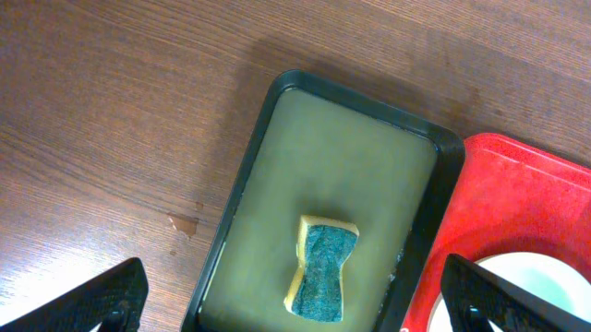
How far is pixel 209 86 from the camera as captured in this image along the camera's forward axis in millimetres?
300

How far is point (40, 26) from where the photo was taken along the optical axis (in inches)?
11.42

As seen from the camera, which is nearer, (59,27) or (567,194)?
(59,27)

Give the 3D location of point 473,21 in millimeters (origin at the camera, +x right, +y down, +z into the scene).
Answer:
(189, -155, 317)

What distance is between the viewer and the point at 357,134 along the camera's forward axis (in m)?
0.304

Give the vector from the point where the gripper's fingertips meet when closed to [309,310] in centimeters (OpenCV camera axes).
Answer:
(1.3, 9.7, 17.6)

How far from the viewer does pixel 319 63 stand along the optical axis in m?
0.307

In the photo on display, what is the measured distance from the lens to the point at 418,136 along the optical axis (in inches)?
12.08

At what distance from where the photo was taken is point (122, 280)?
8.2cm

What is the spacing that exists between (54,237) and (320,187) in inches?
10.49

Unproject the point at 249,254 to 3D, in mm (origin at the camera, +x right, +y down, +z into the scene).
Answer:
(-47, 88, 299)

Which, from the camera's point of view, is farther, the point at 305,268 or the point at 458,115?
the point at 458,115

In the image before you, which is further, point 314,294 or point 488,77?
point 488,77

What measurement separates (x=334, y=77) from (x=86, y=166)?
263mm

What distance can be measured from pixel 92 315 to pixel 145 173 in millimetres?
249

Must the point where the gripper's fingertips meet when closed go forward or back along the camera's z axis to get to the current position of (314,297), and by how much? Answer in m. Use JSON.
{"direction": "forward", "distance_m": 0.179}

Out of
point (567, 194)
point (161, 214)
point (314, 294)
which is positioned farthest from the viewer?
point (567, 194)

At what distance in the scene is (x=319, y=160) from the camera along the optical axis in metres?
0.303

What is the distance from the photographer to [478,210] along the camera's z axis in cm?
31.5

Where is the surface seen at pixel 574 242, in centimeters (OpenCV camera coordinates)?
(30.1, 8.2, 32.1)

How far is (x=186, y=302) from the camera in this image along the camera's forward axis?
30.0 cm

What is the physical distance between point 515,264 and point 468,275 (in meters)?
0.306

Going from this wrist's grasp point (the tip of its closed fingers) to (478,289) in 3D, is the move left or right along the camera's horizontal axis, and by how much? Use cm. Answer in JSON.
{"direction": "right", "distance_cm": 4.8}

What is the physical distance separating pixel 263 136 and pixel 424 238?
0.603ft

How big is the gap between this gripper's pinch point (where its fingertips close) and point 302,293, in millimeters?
198

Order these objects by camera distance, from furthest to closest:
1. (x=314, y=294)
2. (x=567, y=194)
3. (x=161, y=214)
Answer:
(x=567, y=194), (x=161, y=214), (x=314, y=294)
